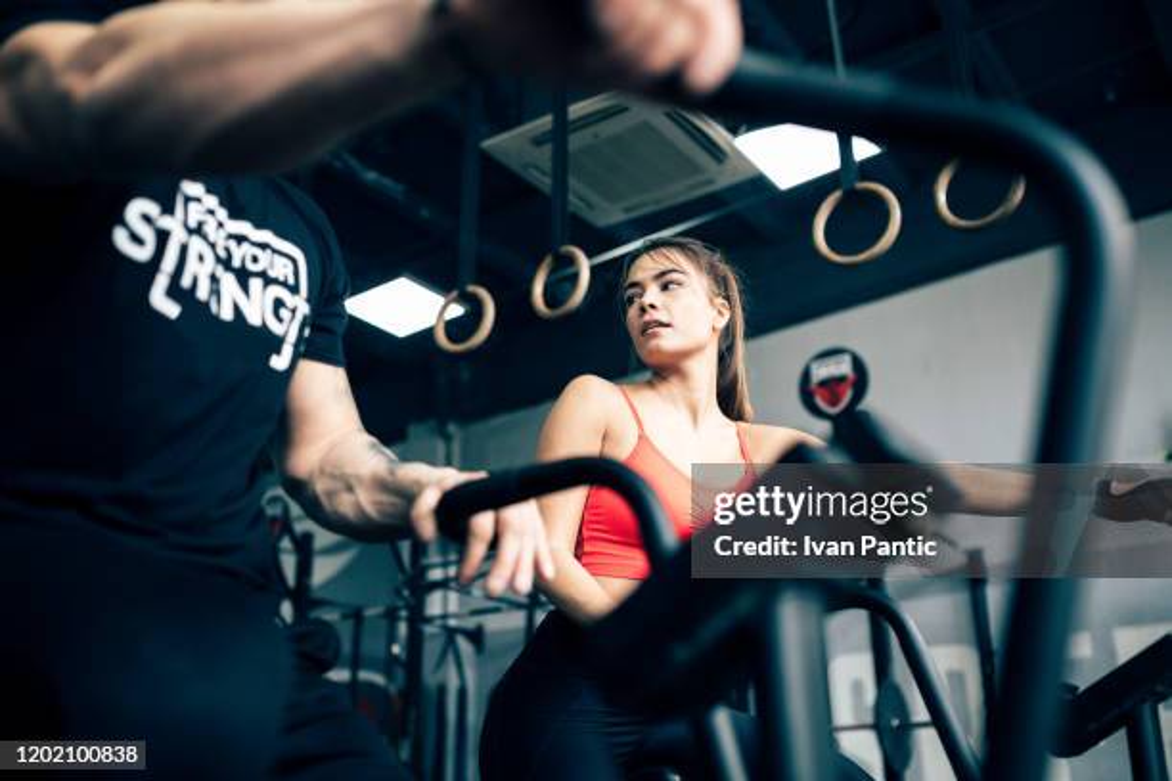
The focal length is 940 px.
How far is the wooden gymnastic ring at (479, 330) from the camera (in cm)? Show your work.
Endpoints: (464, 285), (464, 353)
Actual size ~ 20.0 cm
Size in pixels = 353 - 285 = 68 px
Depth = focal length * actual size / size in pixels = 940 * 20.0 / 68 = 276.5 cm
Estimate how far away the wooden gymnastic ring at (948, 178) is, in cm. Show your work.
Endpoints: (932, 193), (1026, 193)
Actual size ~ 22.5 cm
Size in pixels = 1026 - 932 = 94 px
Depth = focal length * actual size / size in pixels = 940 * 22.5 / 94 = 225.0 cm
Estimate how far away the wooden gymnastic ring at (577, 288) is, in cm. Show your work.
Endpoints: (561, 245), (561, 316)
Actual size ~ 20.2 cm
Size in pixels = 316 - 245 = 71 px
Depth = focal length * actual size / size in pixels = 940 * 20.2 / 71 = 267.4 cm
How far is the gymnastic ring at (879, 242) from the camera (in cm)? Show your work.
Endpoints: (812, 222), (902, 221)
Actual size ~ 23.0 cm
Size in pixels = sqrt((902 - 812)**2 + (222 - 221)**2) = 90 px
Depth = focal length * actual size / size in pixels = 940 * 23.0 / 90 = 240.2 cm
